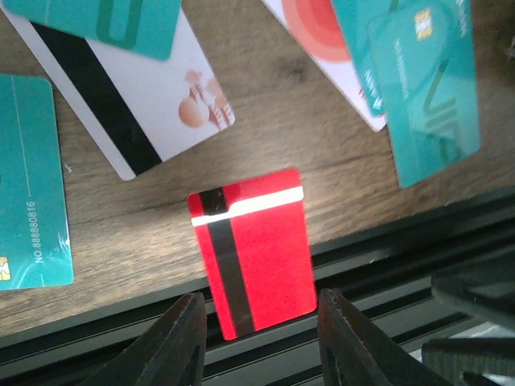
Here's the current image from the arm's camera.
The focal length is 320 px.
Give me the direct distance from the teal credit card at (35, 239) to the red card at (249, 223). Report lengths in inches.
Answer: approximately 3.6 in
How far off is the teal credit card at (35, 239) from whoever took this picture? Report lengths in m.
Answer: approximately 0.128 m
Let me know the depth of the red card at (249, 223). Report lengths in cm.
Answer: approximately 15.3 cm
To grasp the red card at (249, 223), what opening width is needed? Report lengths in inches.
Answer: approximately 2.1 in
